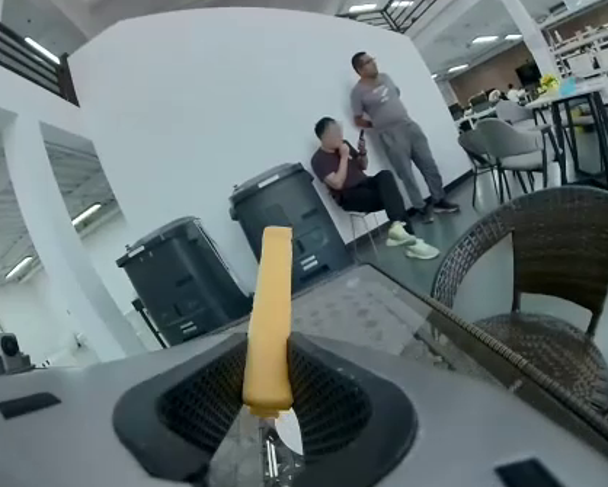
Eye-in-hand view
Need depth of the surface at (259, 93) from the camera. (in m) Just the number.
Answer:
1.80
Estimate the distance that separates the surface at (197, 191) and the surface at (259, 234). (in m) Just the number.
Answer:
0.94
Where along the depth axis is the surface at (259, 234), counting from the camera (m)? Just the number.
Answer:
1.33
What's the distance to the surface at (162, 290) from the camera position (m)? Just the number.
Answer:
1.17
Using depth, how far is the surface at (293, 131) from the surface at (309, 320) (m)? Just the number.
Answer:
1.91
